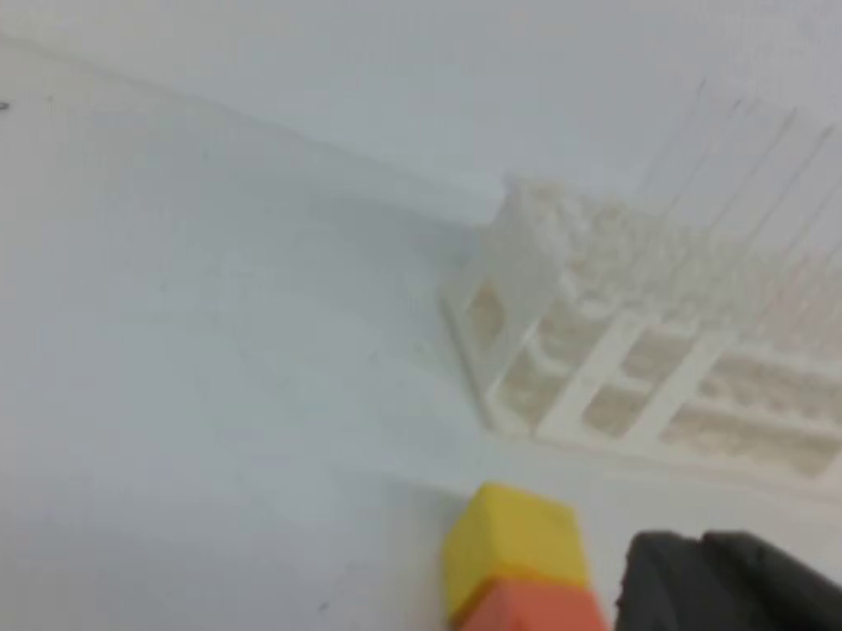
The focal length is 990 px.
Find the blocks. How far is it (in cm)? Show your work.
Location: (519, 610)
Edges: (445, 622), (598, 604)
Apparent size = sqrt((598 - 445)^2 + (622 - 604)^2) = 154 px
Actual size: about 5.1 cm
Depth = focal length * actual size / apparent size = 990 * 5.1 / 154 = 32.8 cm
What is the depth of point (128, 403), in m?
0.380
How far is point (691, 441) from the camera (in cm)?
47.3
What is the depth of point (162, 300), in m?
0.448
